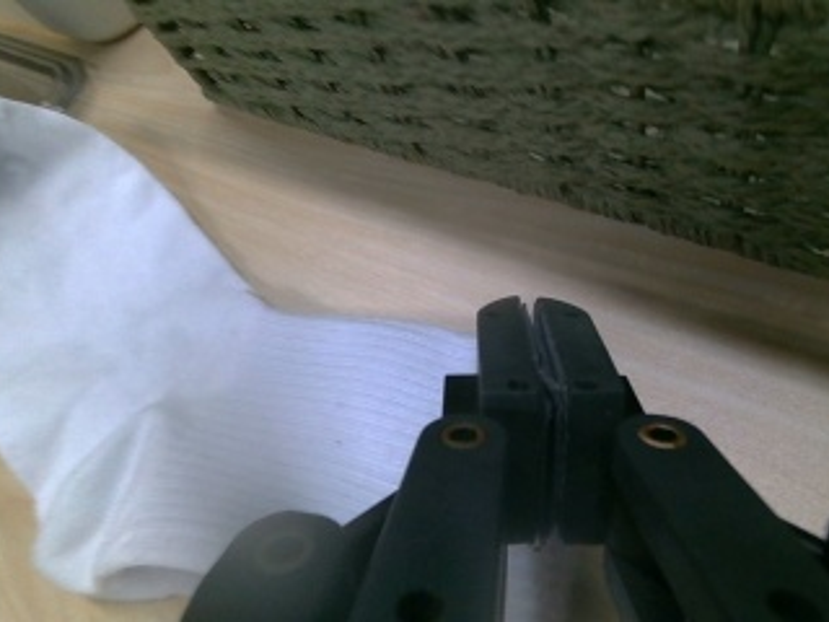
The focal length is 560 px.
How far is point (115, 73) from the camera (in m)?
0.271
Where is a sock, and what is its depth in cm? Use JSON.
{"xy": [125, 322], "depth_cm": 18.3}
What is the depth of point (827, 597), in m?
0.048
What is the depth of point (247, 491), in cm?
12.8
